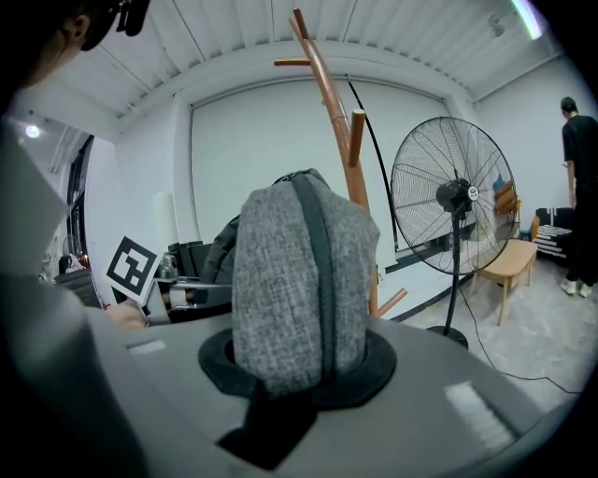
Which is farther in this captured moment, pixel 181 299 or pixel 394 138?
pixel 394 138

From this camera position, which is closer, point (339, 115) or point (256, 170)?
point (339, 115)

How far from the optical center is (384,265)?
3.884 ft

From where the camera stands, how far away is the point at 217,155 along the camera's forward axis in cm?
103.9

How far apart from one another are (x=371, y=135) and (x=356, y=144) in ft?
4.438

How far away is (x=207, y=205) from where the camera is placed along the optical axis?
1.072 meters

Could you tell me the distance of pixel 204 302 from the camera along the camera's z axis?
14.1 centimetres

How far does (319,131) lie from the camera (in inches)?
41.79

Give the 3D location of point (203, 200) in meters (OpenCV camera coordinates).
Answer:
(-0.850, -0.309, 1.066)

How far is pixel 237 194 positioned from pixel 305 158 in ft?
2.066

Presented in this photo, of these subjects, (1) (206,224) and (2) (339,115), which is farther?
(1) (206,224)

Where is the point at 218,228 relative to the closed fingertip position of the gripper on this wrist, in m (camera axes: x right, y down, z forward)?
(-0.692, -0.116, 0.984)

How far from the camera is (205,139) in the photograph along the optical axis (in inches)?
40.09

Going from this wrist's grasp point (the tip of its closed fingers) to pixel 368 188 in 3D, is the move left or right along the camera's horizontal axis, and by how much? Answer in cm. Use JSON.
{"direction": "right", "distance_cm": 59.4}

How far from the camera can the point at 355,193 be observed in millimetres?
221

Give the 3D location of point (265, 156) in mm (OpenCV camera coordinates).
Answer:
(-291, -659, 1061)

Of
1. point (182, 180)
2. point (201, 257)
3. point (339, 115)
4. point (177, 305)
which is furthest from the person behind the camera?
point (182, 180)

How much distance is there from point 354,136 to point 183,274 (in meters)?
0.399

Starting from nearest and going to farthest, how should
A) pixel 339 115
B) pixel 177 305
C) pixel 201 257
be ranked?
pixel 177 305
pixel 339 115
pixel 201 257

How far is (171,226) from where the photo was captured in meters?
0.322

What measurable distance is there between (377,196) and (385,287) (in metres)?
0.809

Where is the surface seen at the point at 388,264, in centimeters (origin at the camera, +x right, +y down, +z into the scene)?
(81.8, 27.2, 118.6)

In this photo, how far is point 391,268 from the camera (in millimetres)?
1270

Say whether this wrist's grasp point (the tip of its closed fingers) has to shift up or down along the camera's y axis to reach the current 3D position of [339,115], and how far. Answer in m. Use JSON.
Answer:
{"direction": "up", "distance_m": 0.268}

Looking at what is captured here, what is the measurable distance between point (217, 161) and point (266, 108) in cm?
67.2

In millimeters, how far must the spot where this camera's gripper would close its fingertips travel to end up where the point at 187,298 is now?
133
